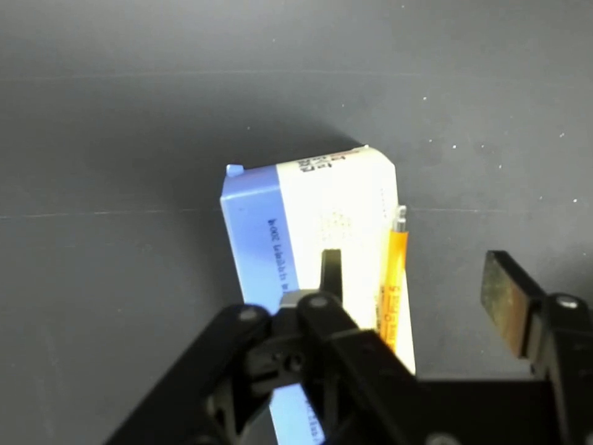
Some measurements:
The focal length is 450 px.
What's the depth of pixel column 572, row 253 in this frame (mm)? Around 259 millimeters.
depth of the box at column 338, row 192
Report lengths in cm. 19.0 centimeters, roughly.
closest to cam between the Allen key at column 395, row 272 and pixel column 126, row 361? Pretty sure it's the Allen key at column 395, row 272.
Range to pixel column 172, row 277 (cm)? About 24.2 centimeters from the camera.
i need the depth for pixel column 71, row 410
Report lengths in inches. I'd estimate 10.3 inches.
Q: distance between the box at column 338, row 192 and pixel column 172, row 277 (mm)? Best guess: 105 millimeters.
